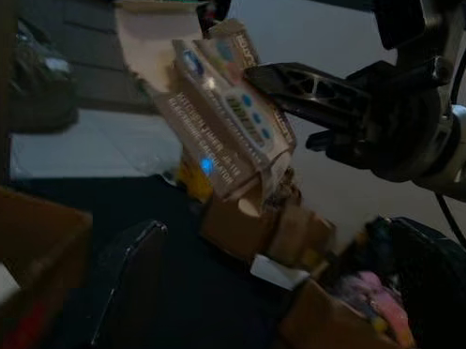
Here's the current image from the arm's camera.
Q1. Tell me the actual length of the package at [231, 130]. A rough figure will do. Say it as you would aloud.
A1. one hundred fourteen millimetres

Q2. Estimate the distance from the camera to the package at [231, 130]. A rough figure will do. Say it as you would aloud.
A2. one hundred ninety-two millimetres

